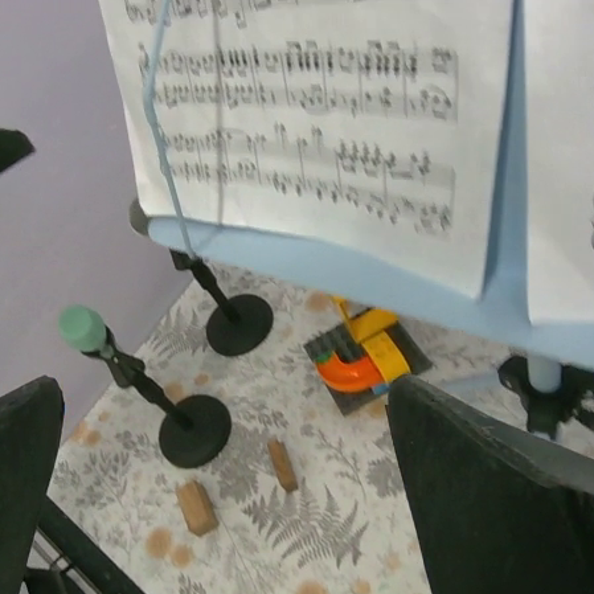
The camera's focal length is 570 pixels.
gap between jaw tips and the page seen at x=328, y=90? Measure in centimetres. Roughly is fine.
15

